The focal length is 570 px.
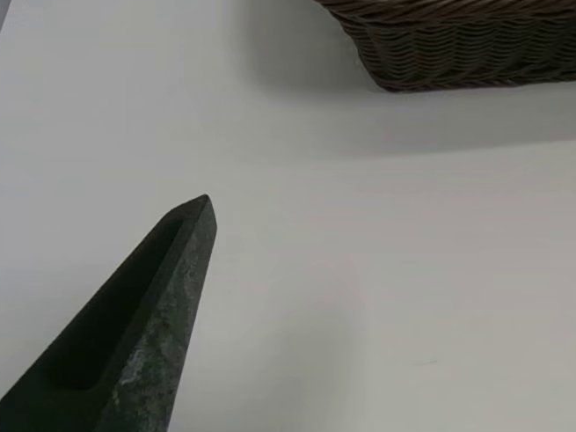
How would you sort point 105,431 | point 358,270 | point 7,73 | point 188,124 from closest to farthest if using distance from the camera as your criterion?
point 105,431 → point 358,270 → point 188,124 → point 7,73

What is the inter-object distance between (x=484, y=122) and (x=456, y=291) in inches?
4.65

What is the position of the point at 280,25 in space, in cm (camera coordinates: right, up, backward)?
(-0.4, 13.6, -41.8)

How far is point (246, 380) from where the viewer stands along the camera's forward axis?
28.4 cm

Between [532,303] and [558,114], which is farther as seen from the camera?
[558,114]

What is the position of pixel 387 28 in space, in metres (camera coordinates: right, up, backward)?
(0.050, 0.094, -0.283)

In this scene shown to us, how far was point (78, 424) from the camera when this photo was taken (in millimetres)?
72

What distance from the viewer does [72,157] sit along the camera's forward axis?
1.247ft

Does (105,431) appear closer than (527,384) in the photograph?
Yes

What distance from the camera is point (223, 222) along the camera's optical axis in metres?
0.34

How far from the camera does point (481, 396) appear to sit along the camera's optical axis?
0.846 feet

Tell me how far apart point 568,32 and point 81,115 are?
0.31 metres

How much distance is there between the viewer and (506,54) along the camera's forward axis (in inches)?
12.62

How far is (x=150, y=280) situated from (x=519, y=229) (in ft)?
0.83

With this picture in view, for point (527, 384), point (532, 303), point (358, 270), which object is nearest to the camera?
point (527, 384)

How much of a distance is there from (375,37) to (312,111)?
7.8 centimetres

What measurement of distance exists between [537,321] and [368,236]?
0.10 m

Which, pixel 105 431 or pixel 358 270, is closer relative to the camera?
pixel 105 431

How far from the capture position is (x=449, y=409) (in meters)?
0.26

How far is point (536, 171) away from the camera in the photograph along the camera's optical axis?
0.32 m

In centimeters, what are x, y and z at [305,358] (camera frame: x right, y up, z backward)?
(1.0, -7.1, -28.4)

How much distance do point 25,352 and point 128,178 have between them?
113mm

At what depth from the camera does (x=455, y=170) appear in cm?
32.9
